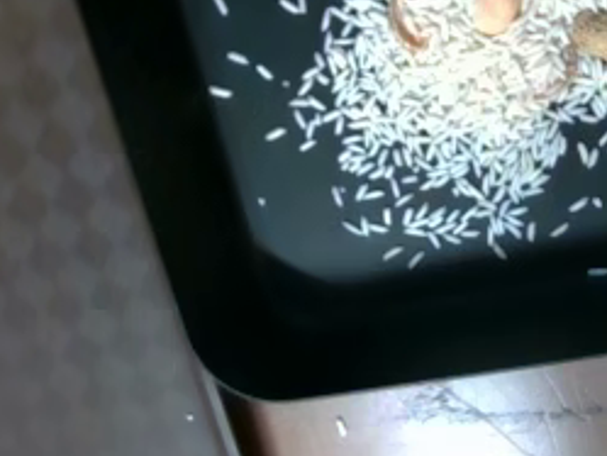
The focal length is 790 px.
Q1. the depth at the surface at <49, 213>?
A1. 0.285 metres.

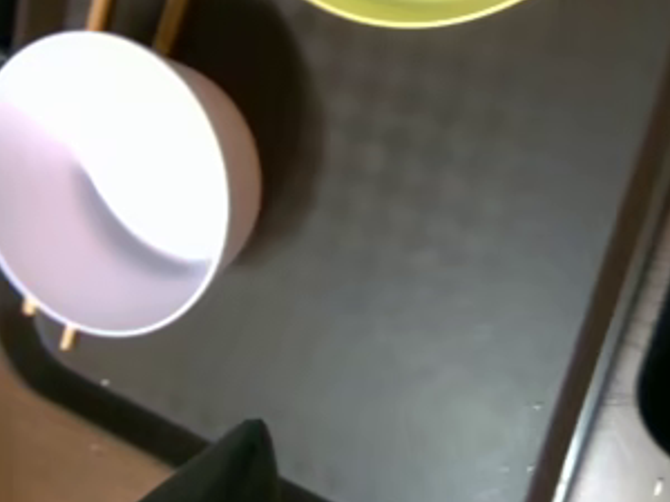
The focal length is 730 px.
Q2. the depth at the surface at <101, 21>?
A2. 0.348 metres.

